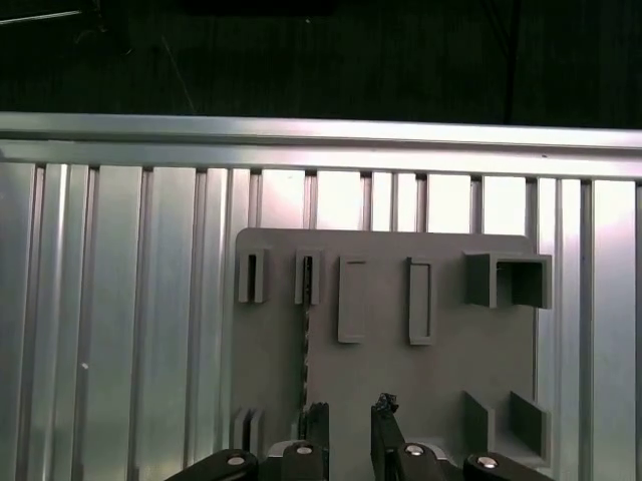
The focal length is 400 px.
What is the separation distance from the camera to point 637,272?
28.5 cm

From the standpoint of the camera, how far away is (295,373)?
0.901 feet

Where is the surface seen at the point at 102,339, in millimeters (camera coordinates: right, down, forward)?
(-155, 67, 282)

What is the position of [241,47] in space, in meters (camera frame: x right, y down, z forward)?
(-0.216, -0.547, 1.089)

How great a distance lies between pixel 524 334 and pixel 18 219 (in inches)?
14.58

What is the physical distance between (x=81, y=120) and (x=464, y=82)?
1.045 m

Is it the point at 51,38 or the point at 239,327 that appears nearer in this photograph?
the point at 239,327

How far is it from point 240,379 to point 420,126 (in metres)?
0.220

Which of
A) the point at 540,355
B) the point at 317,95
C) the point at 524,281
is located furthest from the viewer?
the point at 317,95

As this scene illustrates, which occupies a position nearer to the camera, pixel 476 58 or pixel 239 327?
pixel 239 327

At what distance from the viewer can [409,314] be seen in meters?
0.266

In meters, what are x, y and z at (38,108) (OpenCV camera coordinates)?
(-0.783, -0.383, 1.095)

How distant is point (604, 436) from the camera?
0.280 meters

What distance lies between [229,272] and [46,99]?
1.151 metres

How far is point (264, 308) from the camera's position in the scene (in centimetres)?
27.7

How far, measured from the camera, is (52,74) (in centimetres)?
109.8

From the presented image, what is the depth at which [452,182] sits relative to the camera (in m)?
0.286

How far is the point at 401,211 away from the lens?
28.6 centimetres

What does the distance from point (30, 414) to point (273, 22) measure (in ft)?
3.612

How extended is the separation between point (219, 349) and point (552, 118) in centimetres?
115.9

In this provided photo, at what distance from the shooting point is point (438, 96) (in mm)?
1081

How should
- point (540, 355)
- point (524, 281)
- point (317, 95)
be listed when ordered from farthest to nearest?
point (317, 95), point (540, 355), point (524, 281)

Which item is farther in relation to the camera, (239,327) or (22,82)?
(22,82)
